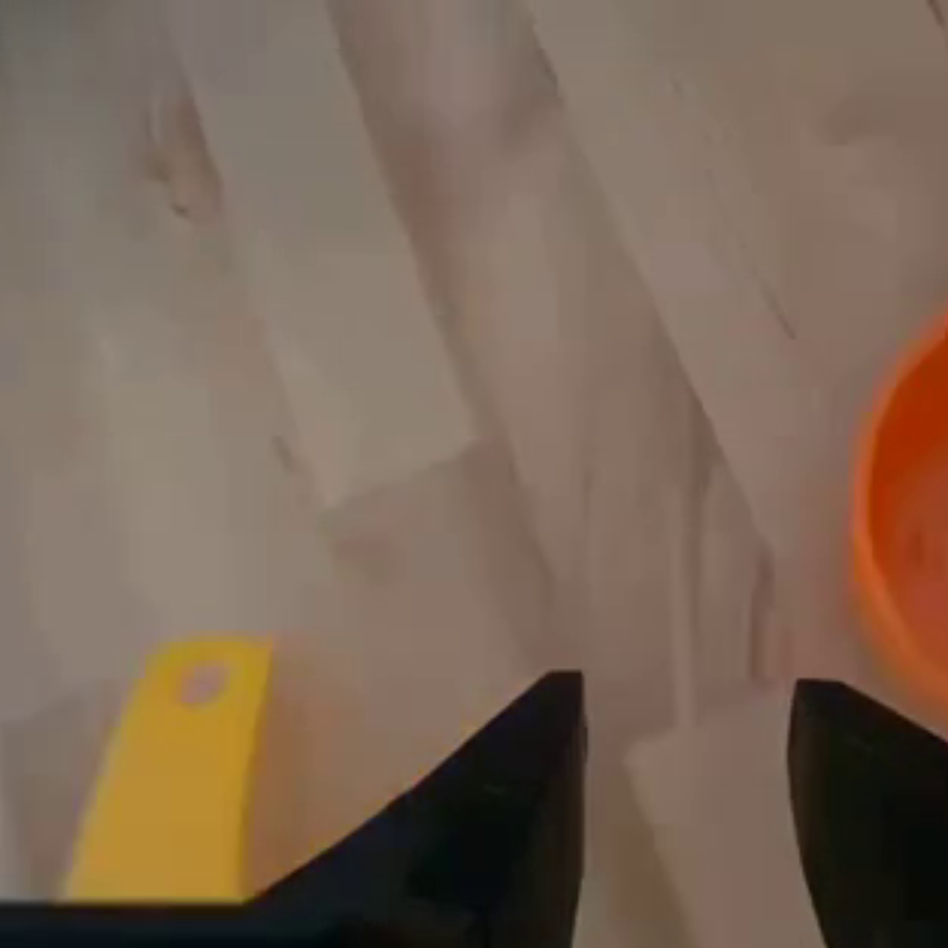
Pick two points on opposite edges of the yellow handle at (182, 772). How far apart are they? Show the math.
Real size ≈ 3.2 cm
Edges: (104, 765), (254, 779)
Size in the image = sqrt((254 - 104)^2 + (779 - 765)^2) = 151 px
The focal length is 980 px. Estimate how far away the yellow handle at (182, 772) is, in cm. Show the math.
Distance from the camera = focal length * real size / size in the image = 980 * 3.2 / 151 = 20.8 cm
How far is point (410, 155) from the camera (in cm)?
25.5
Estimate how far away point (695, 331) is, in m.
0.235
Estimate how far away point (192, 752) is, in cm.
20.0
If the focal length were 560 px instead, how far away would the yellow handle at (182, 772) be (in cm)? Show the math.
Distance from the camera = focal length * real size / size in the image = 560 * 3.2 / 151 = 11.9 cm
